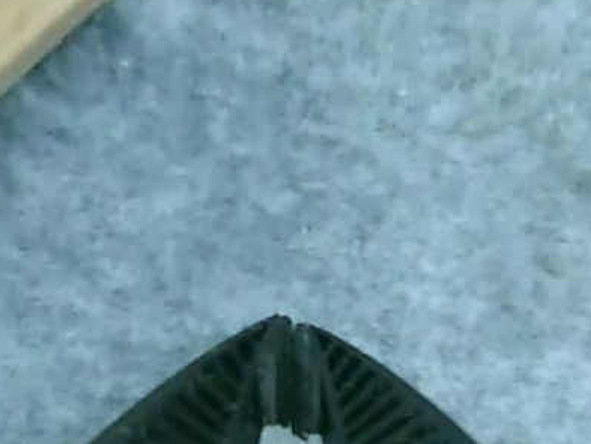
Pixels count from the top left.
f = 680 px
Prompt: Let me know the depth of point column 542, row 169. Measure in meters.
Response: 0.128

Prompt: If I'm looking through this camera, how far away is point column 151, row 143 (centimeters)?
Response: 12.8

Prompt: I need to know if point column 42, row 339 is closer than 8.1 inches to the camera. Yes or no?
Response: yes

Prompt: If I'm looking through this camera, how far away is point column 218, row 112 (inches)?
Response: 5.0

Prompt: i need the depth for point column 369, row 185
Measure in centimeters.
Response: 12.9

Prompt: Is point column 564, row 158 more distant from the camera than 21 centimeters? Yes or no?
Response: no

